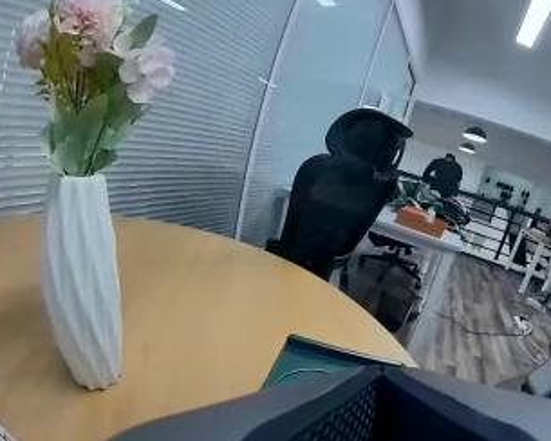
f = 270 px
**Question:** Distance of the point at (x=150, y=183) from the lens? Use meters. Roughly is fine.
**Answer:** 0.98

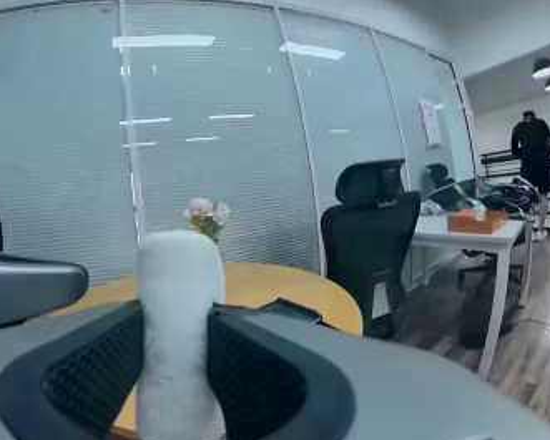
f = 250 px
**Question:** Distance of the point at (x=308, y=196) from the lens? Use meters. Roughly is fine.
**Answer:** 1.75

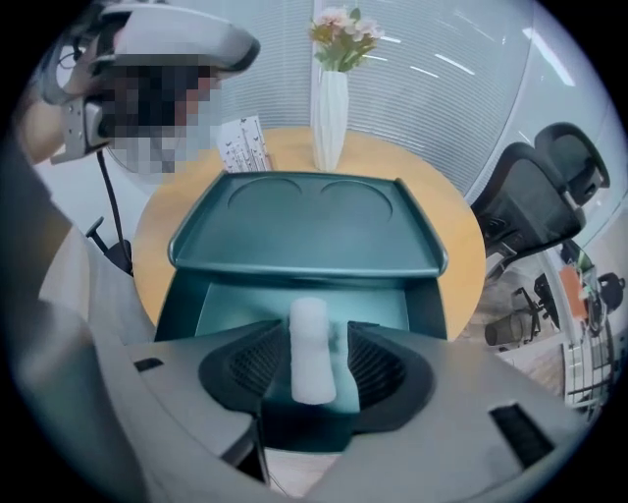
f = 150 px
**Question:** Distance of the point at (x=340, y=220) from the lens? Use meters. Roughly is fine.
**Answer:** 0.14

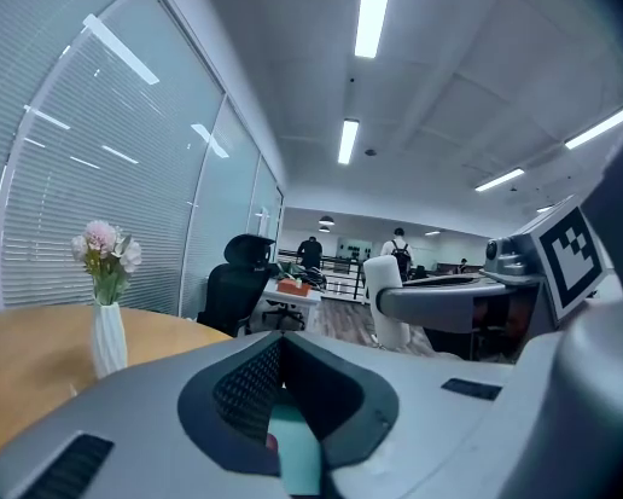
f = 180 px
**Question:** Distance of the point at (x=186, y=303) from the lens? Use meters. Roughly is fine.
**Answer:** 1.27

